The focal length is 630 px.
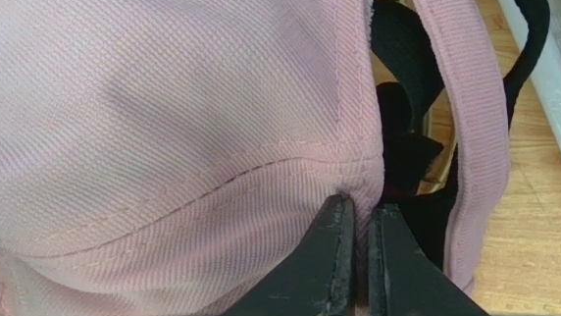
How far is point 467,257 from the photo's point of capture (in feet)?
0.474

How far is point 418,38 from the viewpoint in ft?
0.473

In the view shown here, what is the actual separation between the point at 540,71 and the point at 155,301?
0.569ft

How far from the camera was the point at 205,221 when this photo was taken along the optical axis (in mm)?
134

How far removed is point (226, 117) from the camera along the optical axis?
5.17 inches

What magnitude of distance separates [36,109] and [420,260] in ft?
0.258

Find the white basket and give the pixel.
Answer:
[515,11]

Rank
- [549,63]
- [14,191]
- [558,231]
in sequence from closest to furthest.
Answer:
[14,191], [549,63], [558,231]

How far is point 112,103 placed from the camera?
4.95 inches

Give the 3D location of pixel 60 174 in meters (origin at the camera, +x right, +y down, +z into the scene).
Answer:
(-0.041, 0.003, 0.127)

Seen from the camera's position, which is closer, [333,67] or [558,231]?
[333,67]

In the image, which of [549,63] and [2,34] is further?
[549,63]

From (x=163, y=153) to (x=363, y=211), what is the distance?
0.042 metres

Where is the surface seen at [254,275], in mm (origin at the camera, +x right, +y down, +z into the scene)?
(-5, 25, 136)

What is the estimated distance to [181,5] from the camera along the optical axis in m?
0.131

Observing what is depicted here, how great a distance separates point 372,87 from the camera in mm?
133

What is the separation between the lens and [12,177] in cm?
12.8
